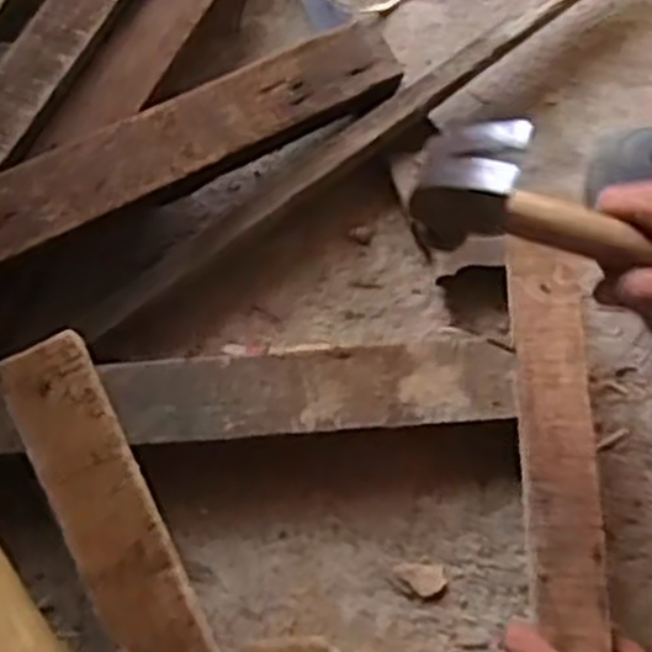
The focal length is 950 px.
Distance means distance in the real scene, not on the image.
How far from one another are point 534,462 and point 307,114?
0.314 metres

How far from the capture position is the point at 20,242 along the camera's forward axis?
2.198 ft

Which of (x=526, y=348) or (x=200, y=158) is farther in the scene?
(x=200, y=158)

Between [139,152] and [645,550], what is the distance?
1.504ft

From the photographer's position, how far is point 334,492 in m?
0.702

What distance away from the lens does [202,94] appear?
27.96 inches

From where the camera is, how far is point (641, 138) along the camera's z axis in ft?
2.327

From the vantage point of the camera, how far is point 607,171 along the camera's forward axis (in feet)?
2.264

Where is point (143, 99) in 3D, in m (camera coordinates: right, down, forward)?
(-0.145, -0.180, 0.739)

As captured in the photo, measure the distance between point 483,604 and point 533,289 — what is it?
220 mm

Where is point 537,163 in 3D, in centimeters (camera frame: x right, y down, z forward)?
(17.4, -13.5, 78.2)

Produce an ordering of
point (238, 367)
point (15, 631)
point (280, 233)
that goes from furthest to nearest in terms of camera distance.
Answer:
point (280, 233), point (238, 367), point (15, 631)

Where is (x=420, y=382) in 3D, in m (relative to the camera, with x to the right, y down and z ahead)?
(0.067, 0.039, 0.685)

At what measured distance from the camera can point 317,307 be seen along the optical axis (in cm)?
74.1

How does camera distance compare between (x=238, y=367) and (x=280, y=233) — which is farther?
(x=280, y=233)

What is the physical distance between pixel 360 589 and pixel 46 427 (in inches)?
9.59

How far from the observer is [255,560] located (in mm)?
689

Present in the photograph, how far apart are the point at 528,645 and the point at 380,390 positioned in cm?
19.1

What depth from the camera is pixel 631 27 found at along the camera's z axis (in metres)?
0.817

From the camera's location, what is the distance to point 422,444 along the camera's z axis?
0.710m

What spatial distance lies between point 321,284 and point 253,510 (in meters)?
0.179

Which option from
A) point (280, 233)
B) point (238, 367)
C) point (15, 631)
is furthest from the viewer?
point (280, 233)

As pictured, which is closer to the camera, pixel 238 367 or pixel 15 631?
pixel 15 631
